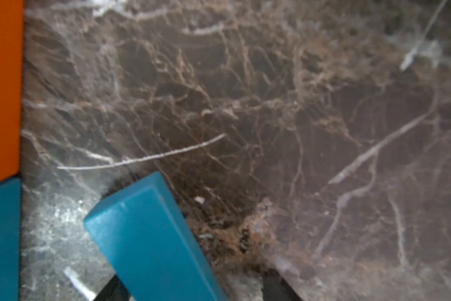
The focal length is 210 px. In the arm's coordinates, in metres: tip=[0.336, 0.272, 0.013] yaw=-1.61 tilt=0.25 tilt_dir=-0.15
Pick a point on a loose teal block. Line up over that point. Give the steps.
Loose teal block: at (156, 252)
Going straight down, the gripper lands at: (196, 281)
Error right in the image ≈ -0.015 m
Error up in the image ≈ 0.024 m
Image right, in the arm's axes = (cos(yaw), sin(yaw)) = (cos(-1.61), sin(-1.61)) = (-0.039, -0.999)
Image up, in the arm's axes = (-sin(yaw), cos(yaw)) = (0.999, -0.039)
Move = error right × image right + error up × image up = -0.015 × (-0.039, -0.999) + 0.024 × (0.999, -0.039) = (0.025, 0.014) m
Target = tip + move = (0.336, 0.272) + (0.025, 0.014) = (0.361, 0.286) m
Distance to move = √(0.025² + 0.014²) = 0.029 m
Lined up before the move (within 0.02 m)? 0.029 ≥ 0.02, so no
